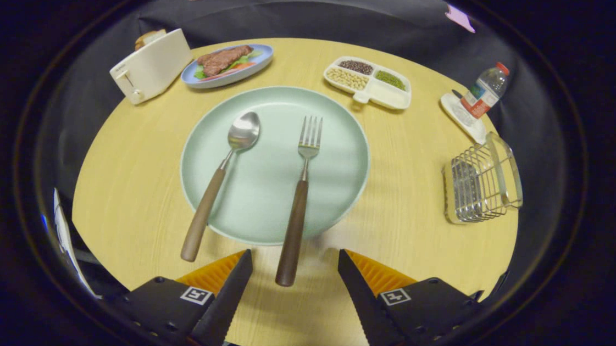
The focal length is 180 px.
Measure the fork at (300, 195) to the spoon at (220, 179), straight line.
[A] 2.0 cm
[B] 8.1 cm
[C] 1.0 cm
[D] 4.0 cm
B
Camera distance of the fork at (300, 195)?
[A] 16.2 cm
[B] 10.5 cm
A
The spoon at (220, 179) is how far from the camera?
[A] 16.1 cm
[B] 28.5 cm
A
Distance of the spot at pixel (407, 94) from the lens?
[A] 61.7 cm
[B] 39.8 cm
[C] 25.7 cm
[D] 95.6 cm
C
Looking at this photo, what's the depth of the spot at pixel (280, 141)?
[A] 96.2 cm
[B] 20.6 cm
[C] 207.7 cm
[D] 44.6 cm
B
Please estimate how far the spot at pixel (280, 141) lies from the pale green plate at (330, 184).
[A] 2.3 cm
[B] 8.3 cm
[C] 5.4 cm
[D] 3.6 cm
B
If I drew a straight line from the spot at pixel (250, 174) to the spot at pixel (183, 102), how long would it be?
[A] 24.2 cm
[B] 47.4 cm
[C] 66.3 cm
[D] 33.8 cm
A
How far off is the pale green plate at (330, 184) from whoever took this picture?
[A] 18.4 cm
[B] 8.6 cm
A
